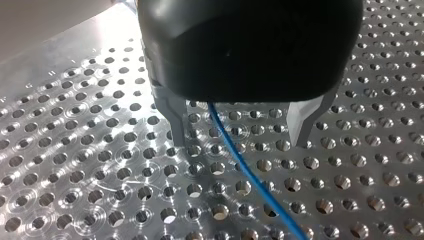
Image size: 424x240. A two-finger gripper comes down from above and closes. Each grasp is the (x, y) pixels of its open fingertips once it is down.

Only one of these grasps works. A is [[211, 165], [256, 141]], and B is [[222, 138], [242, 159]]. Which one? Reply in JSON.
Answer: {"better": "A", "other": "too_narrow"}

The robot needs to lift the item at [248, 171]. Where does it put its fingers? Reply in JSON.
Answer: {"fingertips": [[213, 158], [251, 142]]}

